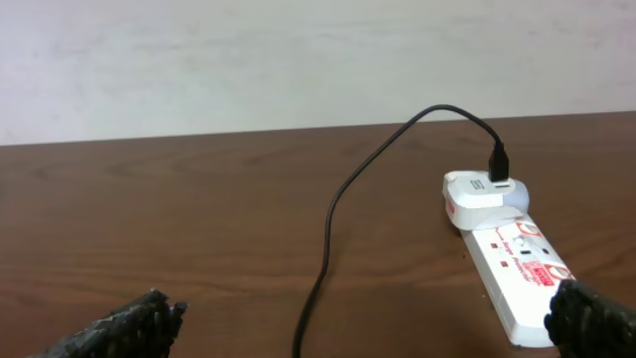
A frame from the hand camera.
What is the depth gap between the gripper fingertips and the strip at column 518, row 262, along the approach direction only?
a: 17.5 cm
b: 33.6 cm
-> a
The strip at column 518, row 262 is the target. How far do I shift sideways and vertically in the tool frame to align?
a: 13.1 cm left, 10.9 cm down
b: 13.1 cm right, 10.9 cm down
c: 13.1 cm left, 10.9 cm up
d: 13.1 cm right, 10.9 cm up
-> b
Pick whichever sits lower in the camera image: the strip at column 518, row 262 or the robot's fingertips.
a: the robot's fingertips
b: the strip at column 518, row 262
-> a
